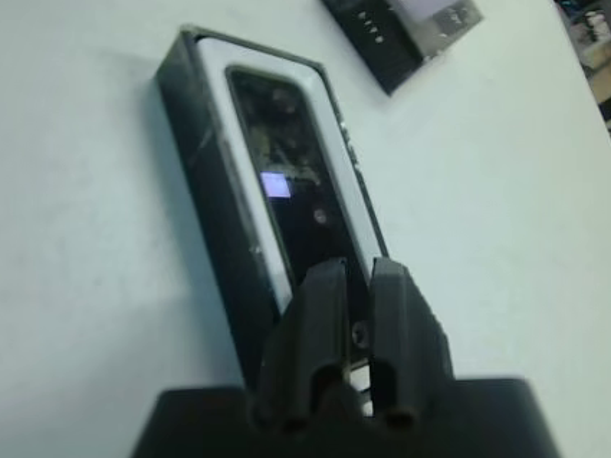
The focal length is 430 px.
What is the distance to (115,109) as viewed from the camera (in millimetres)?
122

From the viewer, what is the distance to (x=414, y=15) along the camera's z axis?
0.687ft

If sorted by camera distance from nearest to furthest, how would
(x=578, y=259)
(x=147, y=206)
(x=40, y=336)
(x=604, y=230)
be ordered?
(x=40, y=336) → (x=147, y=206) → (x=578, y=259) → (x=604, y=230)

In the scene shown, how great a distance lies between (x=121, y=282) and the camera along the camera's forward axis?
0.342 feet

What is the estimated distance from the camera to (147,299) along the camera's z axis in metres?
0.106

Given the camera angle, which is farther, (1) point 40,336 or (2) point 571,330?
(2) point 571,330

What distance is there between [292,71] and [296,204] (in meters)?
0.046

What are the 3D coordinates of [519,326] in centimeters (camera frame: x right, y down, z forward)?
(11.6, 5.2, 21.7)

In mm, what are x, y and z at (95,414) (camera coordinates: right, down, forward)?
(-44, 39, 90)

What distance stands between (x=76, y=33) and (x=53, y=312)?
0.246 ft

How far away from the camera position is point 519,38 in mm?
440

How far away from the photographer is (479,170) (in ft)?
0.844

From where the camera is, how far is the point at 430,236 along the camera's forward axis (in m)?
0.194

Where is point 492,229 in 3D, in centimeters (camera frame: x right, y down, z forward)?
(10.8, -0.1, 23.8)

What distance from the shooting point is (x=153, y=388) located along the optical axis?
0.098 metres

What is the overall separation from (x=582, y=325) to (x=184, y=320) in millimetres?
282

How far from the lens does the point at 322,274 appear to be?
0.105m

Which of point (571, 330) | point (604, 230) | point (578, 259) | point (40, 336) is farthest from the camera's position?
point (604, 230)

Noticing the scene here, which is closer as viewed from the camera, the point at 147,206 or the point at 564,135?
the point at 147,206

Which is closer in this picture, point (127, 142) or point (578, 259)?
point (127, 142)

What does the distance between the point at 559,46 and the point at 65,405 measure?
66.5 centimetres

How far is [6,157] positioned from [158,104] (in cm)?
4.3

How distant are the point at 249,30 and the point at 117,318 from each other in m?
0.118
